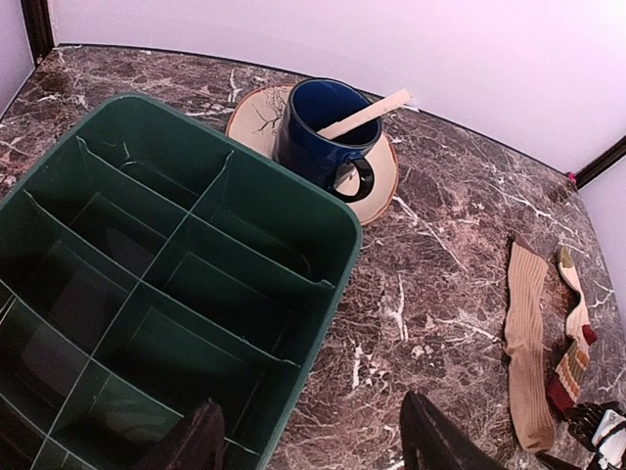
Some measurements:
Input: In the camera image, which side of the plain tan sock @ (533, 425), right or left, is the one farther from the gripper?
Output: Right
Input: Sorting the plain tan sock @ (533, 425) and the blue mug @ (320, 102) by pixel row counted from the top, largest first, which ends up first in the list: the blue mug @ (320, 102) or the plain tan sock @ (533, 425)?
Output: The plain tan sock
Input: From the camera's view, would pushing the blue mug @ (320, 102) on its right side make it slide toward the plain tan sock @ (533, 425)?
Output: No
